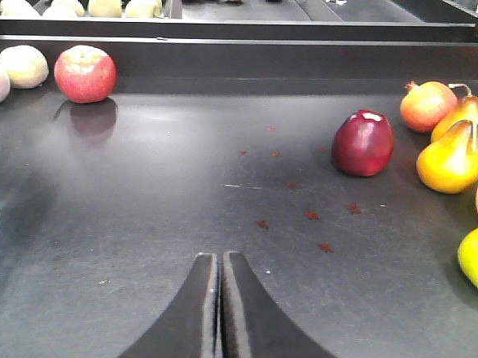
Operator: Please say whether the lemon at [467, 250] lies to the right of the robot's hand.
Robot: Yes.
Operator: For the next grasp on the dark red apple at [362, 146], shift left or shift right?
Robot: Right.
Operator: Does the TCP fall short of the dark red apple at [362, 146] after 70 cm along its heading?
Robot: No.
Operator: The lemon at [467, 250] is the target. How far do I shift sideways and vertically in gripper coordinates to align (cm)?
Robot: Right: 25.2 cm / down: 13.6 cm.
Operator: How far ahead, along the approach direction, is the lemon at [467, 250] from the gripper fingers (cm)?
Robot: 24.6 cm.
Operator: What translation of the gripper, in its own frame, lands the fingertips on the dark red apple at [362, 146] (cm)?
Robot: Right: 19.2 cm / down: 7.2 cm / forward: 39.5 cm.
